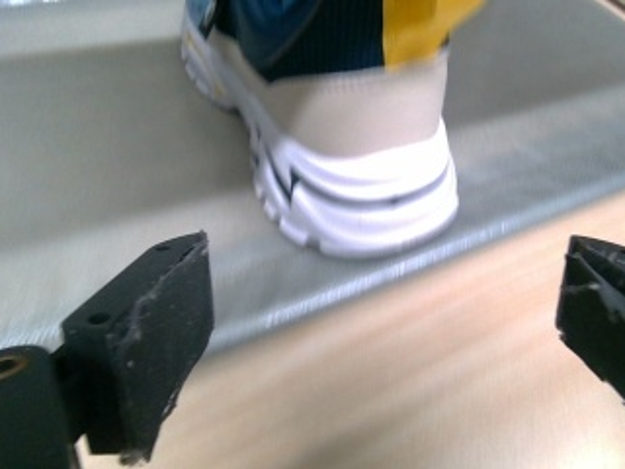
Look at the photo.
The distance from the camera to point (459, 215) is 7.1 inches.
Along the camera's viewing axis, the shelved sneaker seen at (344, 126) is 5.6 inches out.
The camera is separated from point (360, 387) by 5.8 inches.
